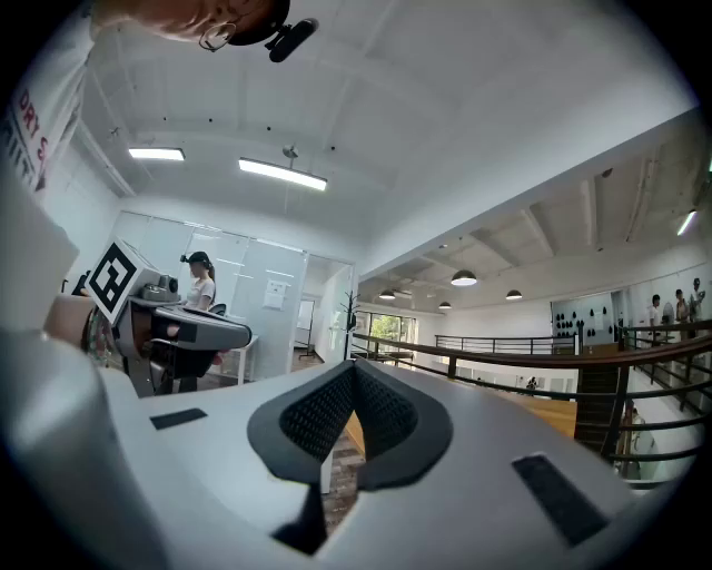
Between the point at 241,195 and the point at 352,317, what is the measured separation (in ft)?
10.639

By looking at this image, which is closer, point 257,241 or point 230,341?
point 230,341

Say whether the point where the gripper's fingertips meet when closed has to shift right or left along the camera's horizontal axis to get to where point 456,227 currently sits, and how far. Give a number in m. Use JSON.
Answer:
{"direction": "right", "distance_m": 1.019}

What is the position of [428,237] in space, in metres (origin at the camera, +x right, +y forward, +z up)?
(0.852, 1.874, 0.512)

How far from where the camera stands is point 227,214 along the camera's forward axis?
2602 millimetres

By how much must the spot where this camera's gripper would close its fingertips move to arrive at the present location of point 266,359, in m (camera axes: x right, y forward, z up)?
(-1.523, 2.386, -1.270)

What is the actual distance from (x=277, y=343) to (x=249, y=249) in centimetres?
172.4

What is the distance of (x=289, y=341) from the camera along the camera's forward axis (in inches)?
107.90

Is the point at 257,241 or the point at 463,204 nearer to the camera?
the point at 463,204

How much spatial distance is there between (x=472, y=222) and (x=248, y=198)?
146.52 inches

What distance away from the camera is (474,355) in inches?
44.16

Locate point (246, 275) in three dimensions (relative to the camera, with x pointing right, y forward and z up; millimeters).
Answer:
(-1904, 2594, 90)

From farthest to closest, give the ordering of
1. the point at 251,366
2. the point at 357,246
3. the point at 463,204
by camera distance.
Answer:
the point at 357,246, the point at 251,366, the point at 463,204

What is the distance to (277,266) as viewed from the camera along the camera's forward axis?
287.5 cm

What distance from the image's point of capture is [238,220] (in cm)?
268.0

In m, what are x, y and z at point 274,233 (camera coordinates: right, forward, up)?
(-1.564, 2.930, 0.899)

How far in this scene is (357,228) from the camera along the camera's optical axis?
370.4cm

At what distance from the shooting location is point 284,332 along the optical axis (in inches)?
107.30

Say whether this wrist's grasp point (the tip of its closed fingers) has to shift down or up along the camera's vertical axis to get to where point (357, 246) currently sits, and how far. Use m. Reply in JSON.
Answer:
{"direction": "up", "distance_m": 0.797}

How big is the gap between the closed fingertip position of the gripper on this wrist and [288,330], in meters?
3.031

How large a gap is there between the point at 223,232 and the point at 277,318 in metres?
1.889

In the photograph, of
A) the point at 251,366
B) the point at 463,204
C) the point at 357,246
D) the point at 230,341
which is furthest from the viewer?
the point at 357,246

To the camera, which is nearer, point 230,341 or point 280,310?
point 230,341

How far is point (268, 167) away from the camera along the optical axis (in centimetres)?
176.1

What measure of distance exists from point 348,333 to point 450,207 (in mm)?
2464

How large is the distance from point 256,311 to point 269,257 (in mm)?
974

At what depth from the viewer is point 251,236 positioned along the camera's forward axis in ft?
8.959
